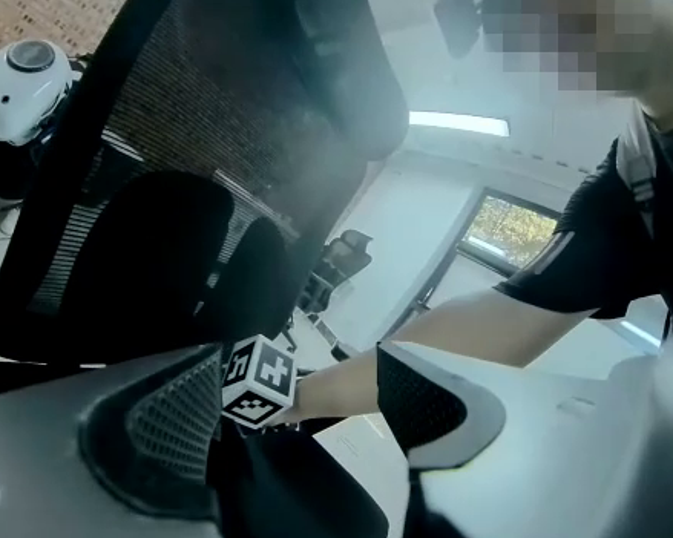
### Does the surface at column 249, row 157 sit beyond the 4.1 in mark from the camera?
Yep.

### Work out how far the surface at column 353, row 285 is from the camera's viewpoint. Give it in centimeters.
281.3 cm.

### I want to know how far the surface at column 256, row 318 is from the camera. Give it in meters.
0.392 m.

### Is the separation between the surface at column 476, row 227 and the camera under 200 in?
Yep.

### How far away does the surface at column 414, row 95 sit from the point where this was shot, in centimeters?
207.9 cm.

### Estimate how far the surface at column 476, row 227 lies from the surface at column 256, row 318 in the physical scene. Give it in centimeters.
287.1 cm.

